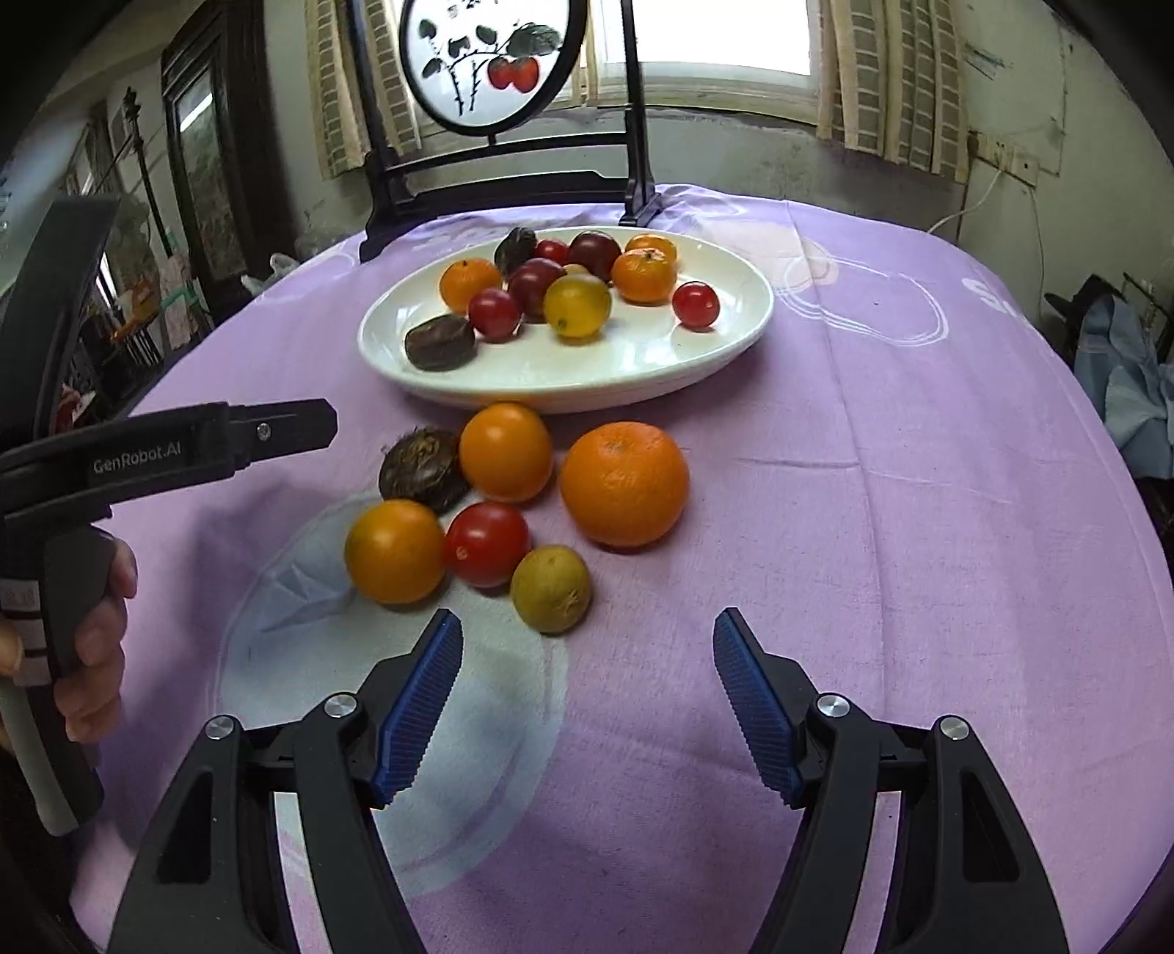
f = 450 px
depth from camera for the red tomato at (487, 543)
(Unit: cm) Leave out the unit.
14.5
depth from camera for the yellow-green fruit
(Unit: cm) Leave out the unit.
13.5
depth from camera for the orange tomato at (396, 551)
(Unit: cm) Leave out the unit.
14.1
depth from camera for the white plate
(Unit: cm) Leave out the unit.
17.5
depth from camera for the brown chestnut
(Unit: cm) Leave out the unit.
17.6
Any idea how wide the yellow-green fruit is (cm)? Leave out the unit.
2.8
